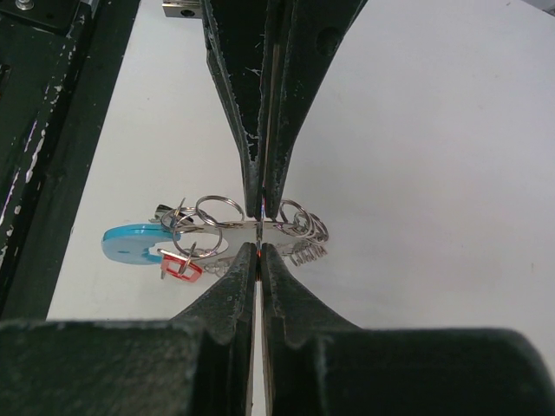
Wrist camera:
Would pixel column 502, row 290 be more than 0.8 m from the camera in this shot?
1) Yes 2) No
2) No
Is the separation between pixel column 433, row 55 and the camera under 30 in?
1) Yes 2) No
1) Yes
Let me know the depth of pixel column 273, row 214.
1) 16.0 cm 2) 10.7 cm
1) 16.0 cm
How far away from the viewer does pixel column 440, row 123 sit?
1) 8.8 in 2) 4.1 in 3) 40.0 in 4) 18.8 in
4) 18.8 in
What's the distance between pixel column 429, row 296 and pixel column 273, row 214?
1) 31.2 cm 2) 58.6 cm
1) 31.2 cm
